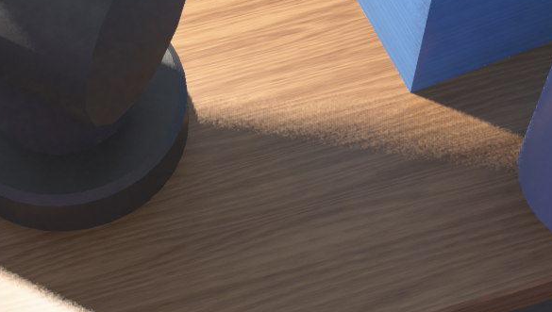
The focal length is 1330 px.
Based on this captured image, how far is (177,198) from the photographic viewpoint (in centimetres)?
66.6

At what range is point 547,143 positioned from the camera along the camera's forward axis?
625 mm

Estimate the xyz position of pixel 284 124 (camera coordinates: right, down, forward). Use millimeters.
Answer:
(4, -16, 689)

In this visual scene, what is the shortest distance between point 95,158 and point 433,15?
0.579 ft

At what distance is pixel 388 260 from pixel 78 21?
21.3 cm

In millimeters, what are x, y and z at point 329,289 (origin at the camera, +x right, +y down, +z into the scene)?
(26, 65, 644)

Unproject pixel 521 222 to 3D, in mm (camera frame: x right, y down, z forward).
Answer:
(123, 34, 666)

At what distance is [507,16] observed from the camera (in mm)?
675

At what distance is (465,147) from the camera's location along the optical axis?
2.250 feet

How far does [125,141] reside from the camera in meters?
0.641

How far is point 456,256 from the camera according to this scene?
65.5 cm

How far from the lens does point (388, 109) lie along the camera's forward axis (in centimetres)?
69.6

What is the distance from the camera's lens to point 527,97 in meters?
0.702

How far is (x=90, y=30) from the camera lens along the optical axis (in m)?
0.523
